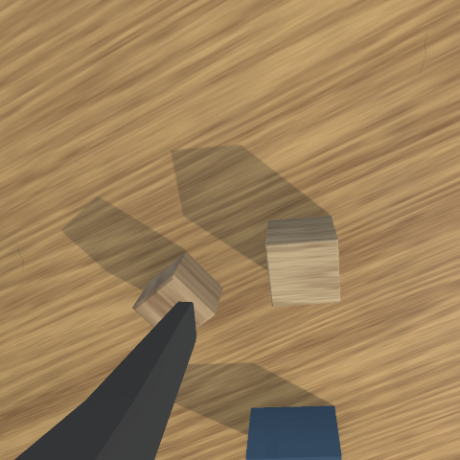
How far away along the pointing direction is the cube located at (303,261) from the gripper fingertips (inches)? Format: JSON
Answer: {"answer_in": 2.9}
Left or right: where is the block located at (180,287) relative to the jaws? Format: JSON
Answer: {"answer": "left"}
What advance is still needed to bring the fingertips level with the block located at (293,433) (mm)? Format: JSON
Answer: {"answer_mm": 92}
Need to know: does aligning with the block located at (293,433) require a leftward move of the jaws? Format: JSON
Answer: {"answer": true}
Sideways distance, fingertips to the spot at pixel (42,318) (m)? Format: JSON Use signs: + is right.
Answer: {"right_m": -0.176}
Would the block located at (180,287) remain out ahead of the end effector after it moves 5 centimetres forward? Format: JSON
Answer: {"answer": true}
